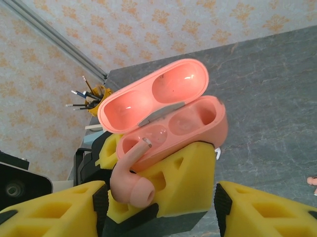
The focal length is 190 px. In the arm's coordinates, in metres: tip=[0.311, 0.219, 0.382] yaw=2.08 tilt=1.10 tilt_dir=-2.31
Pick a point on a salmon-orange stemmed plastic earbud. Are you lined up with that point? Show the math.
Salmon-orange stemmed plastic earbud: pixel (130, 180)
Spot straight below the gripper: (161, 189)
Error right in the image ≈ -0.008 m
Error up in the image ≈ 0.002 m
Image right, in the arm's axes = (cos(yaw), sin(yaw)) = (cos(2.08), sin(2.08)) = (-0.487, 0.873)
Image up, in the arm's axes = (-sin(yaw), cos(yaw)) = (-0.873, -0.487)
Move = error right · image right + error up · image up = -0.008 · (-0.487, 0.873) + 0.002 · (-0.873, -0.487) = (0.002, -0.008) m
New position = tip + move = (0.311, 0.219) + (0.002, -0.008) = (0.313, 0.211) m
Length of the move = √(0.002² + (-0.008)²) = 0.008 m
Lined up (within 0.02 m)? 0.008 < 0.02, so yes
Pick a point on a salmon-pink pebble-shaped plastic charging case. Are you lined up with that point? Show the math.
Salmon-pink pebble-shaped plastic charging case: pixel (190, 129)
Spot straight below the gripper: (161, 189)
Error right in the image ≈ 0.020 m
Error up in the image ≈ 0.027 m
Image right, in the arm's axes = (cos(yaw), sin(yaw)) = (cos(2.08), sin(2.08)) = (-0.487, 0.873)
Image up, in the arm's axes = (-sin(yaw), cos(yaw)) = (-0.873, -0.487)
Move = error right · image right + error up · image up = 0.020 · (-0.487, 0.873) + 0.027 · (-0.873, -0.487) = (-0.033, 0.004) m
New position = tip + move = (0.311, 0.219) + (-0.033, 0.004) = (0.278, 0.223) m
Length of the move = √((-0.033)² + 0.004²) = 0.033 m
Lined up (within 0.02 m)? 0.033 ≥ 0.02, so no
